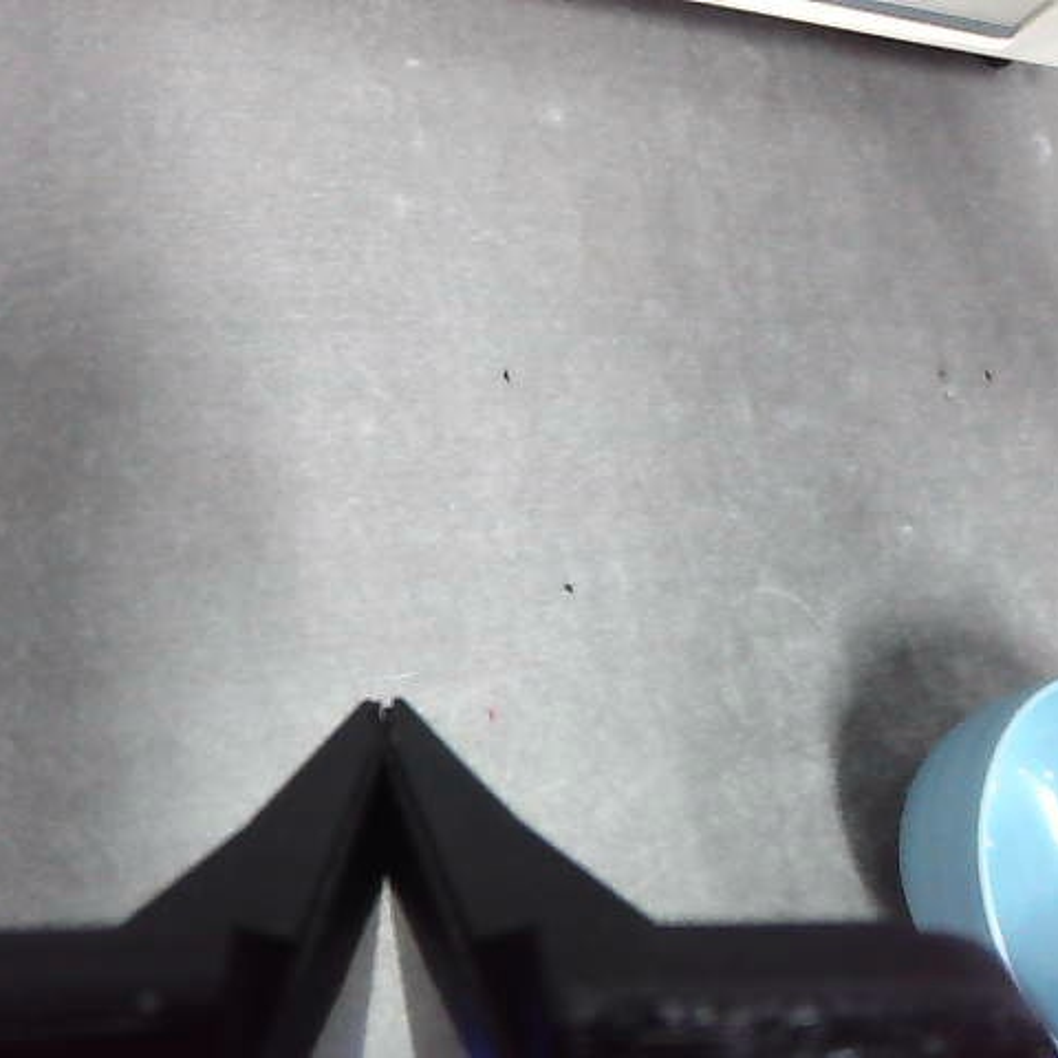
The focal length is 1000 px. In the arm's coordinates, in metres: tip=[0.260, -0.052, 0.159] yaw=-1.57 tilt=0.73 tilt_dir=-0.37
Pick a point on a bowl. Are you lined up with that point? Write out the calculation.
Bowl: pixel (966, 832)
Spot straight below the gripper: (212, 793)
Offset right in the image ≈ 0.206 m
Offset up in the image ≈ -0.011 m
Image right, in the arm's axes = (cos(yaw), sin(yaw)) = (cos(-1.57), sin(-1.57)) = (0.001, -1.000)
Image up, in the arm's axes = (-sin(yaw), cos(yaw)) = (1.000, 0.001)
Move = offset right × image right + offset up × image up = 0.206 × (0.001, -1.000) + (-0.011) × (1.000, 0.001) = (-0.011, -0.206) m
Target = tip + move = (0.260, -0.052) + (-0.011, -0.206) = (0.249, -0.258) m
Distance to move = √((-0.011)² + (-0.206)²) = 0.206 m
Lined up (within 0.02 m)? 0.206 ≥ 0.02, so no
